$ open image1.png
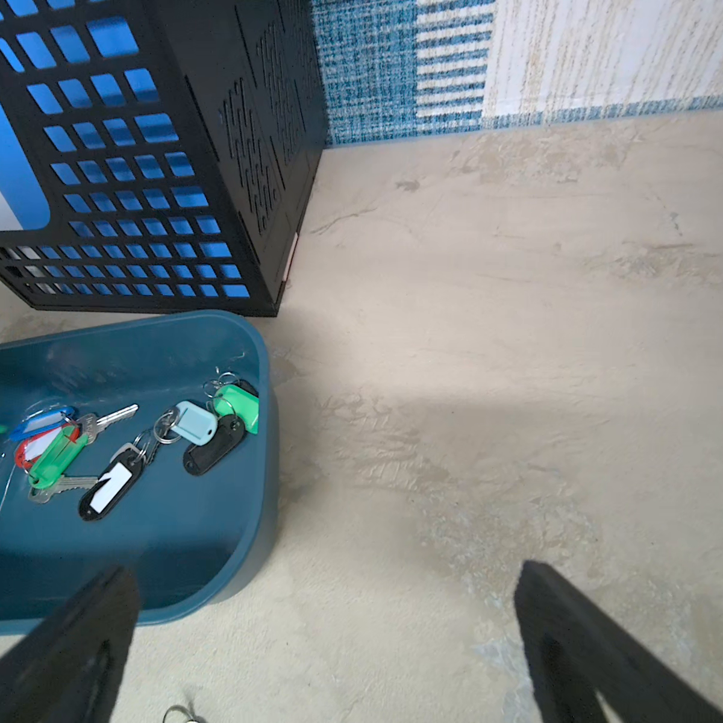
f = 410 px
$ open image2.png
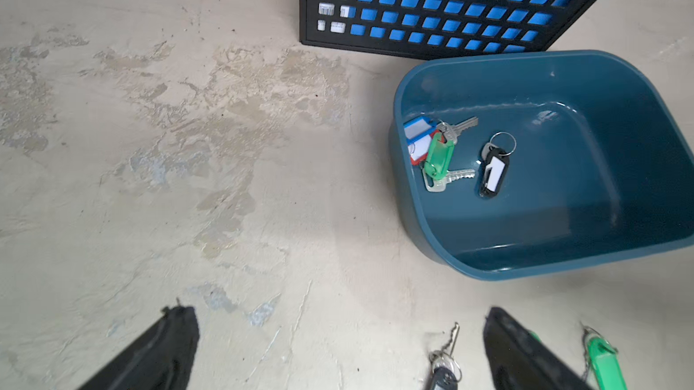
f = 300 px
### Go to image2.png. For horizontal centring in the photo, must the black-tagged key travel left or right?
left

